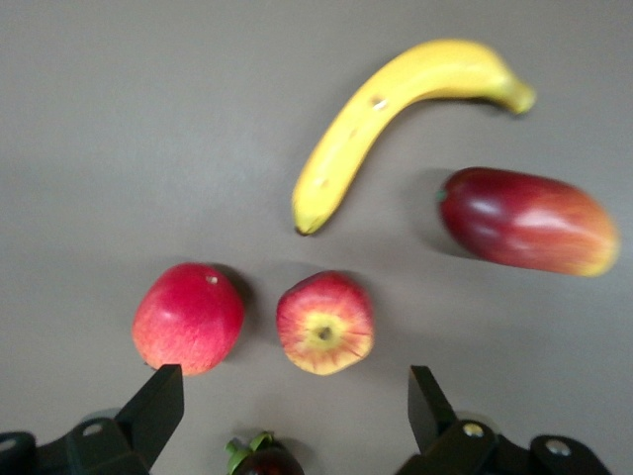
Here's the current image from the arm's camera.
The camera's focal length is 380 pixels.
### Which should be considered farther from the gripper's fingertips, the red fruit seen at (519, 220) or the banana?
banana

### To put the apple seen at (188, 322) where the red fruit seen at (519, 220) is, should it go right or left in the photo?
right

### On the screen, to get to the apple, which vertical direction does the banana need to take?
down

